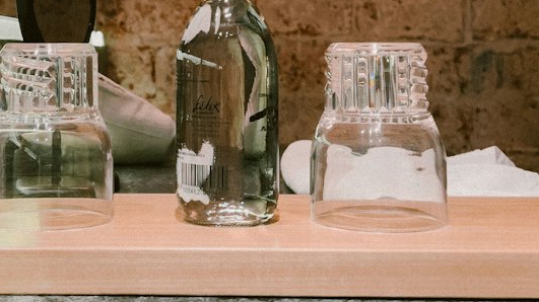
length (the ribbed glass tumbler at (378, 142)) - 11 centimetres.
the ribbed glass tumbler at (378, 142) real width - 8 centimetres.
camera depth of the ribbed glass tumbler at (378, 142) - 72 centimetres.
